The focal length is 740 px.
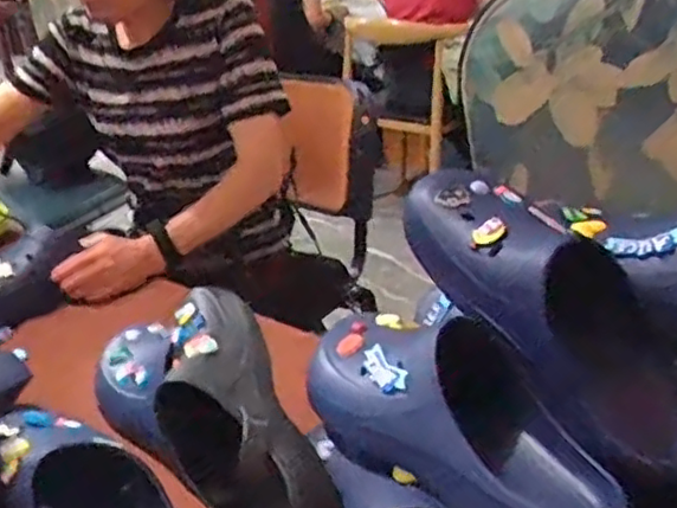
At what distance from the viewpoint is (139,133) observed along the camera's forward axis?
117.1 centimetres

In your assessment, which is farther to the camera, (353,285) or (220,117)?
(353,285)

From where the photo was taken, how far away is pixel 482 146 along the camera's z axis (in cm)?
82.2

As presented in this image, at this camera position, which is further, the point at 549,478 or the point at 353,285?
the point at 353,285

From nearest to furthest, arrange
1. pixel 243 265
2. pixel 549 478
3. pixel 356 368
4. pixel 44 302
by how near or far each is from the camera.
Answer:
pixel 549 478
pixel 356 368
pixel 44 302
pixel 243 265

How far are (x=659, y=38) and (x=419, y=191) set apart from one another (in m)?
0.255

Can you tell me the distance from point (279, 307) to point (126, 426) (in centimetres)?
68.0

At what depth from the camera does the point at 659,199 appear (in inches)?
26.56

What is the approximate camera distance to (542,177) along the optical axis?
77.1 cm

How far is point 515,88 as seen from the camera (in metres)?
0.769

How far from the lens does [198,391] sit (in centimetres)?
58.0

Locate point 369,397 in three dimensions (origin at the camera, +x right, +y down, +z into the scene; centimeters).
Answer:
(2.4, 10.8, 55.8)

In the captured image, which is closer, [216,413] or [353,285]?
[216,413]

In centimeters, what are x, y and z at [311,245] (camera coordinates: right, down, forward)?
(-5.1, -1.6, 141.8)

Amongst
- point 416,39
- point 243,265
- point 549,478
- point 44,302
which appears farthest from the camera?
point 416,39

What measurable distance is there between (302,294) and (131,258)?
456mm

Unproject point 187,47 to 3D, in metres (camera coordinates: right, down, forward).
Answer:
(-0.233, -0.318, 1.148)

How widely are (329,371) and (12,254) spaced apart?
584 mm

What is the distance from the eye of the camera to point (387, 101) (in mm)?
2620

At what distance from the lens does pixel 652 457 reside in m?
0.583

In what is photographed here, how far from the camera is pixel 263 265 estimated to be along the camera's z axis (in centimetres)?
138.9

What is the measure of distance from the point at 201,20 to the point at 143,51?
0.379 ft

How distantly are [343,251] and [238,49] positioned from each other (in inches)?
19.91
